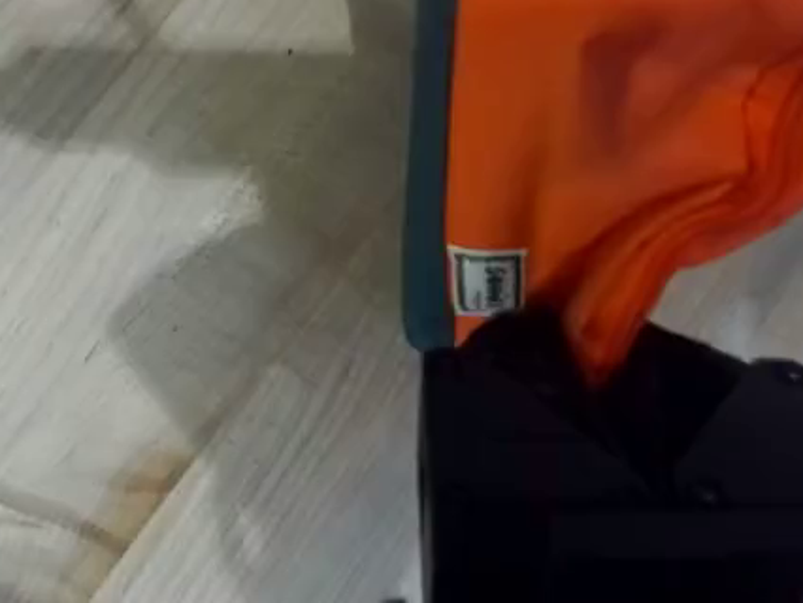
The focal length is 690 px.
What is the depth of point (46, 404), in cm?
21.5
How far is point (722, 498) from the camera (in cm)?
11.9
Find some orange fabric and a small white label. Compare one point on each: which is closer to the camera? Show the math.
Orange fabric: at (658, 130), depth ≈ 14.7 cm
Small white label: at (487, 270), depth ≈ 17.1 cm
Depths: 14.7 < 17.1
Closer to the camera: orange fabric
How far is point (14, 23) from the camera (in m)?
0.20
